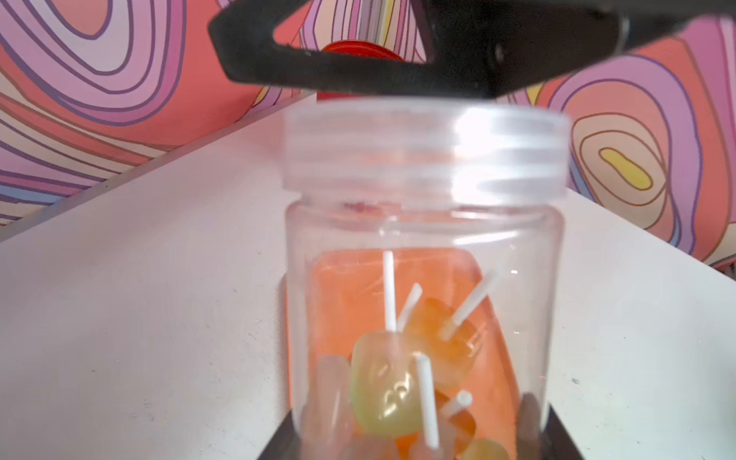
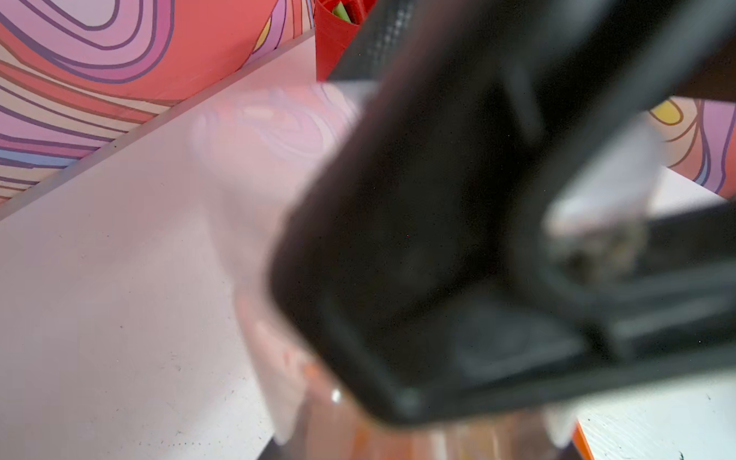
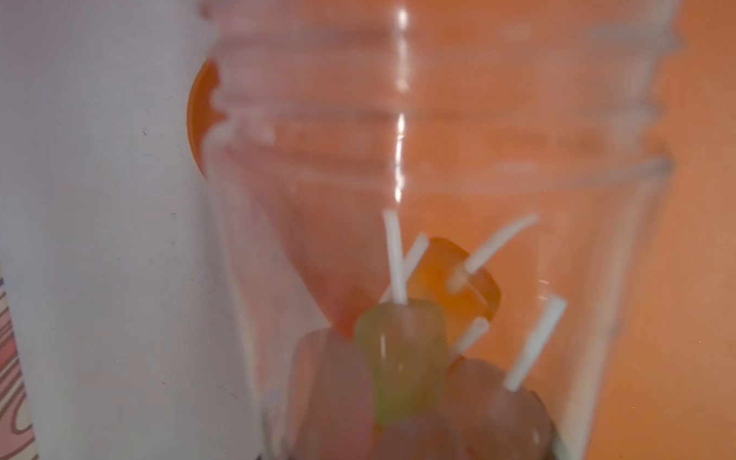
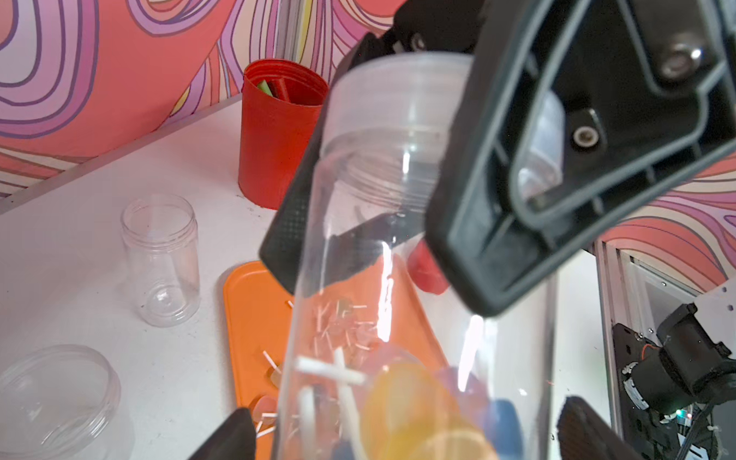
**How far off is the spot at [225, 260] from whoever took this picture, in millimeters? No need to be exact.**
Close to 444 mm.

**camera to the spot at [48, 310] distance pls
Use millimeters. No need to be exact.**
359 mm, roughly.

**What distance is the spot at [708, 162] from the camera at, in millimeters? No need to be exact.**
Its depth is about 74 mm.

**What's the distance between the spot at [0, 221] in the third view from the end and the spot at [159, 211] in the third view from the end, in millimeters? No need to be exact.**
135 mm

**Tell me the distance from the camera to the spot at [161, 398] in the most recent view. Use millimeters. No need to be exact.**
333 mm or so.

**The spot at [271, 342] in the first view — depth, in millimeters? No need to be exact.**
342 mm from the camera.

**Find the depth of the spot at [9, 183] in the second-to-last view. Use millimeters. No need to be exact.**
Somewhere near 293 mm.

